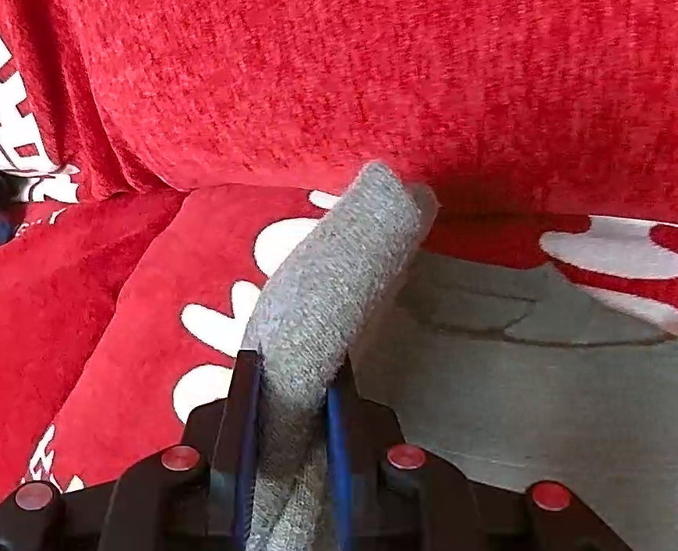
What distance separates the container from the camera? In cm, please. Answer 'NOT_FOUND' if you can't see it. NOT_FOUND
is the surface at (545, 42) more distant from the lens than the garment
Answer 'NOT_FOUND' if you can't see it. nope
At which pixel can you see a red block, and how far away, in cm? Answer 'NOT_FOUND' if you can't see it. NOT_FOUND
